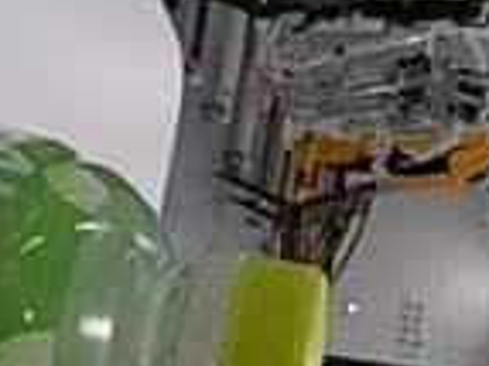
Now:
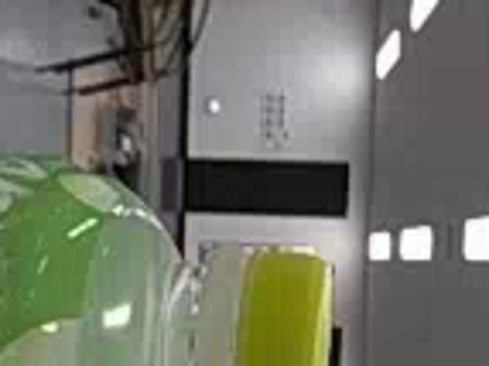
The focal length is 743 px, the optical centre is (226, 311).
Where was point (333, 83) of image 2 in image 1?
[475, 302]
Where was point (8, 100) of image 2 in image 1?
hidden
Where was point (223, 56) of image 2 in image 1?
[369, 270]
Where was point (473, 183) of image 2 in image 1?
out of view
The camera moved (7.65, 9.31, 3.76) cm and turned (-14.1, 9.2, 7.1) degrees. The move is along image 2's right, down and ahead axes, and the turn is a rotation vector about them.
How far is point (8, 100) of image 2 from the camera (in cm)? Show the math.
In image 1: hidden, so can't triangulate
Depth ≈ 318.2 cm
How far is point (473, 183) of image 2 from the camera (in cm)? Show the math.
In image 1: out of view, so can't triangulate
Depth ≈ 528.9 cm
